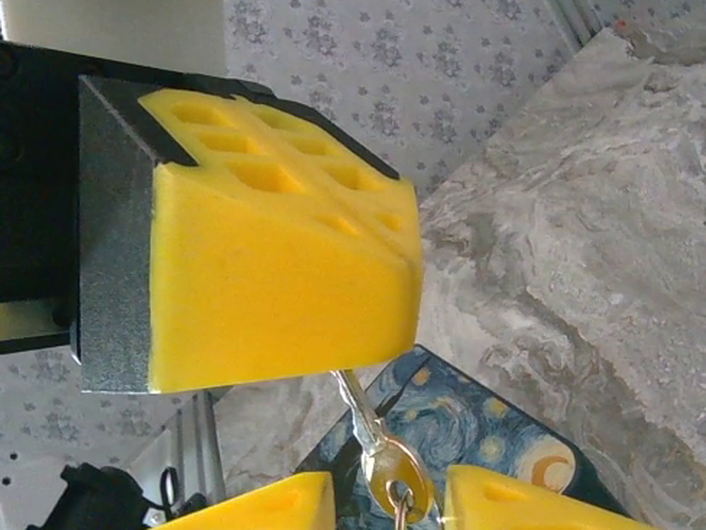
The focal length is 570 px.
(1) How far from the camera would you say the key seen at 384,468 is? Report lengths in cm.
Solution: 8.8 cm.
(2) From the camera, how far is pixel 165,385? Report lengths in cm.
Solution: 8.4 cm.
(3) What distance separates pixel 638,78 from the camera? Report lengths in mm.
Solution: 581 mm.
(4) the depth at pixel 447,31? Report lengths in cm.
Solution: 74.3 cm.
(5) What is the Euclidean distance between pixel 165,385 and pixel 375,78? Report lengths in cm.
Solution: 69.9 cm.
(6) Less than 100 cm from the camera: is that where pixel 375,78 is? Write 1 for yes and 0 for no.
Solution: 1
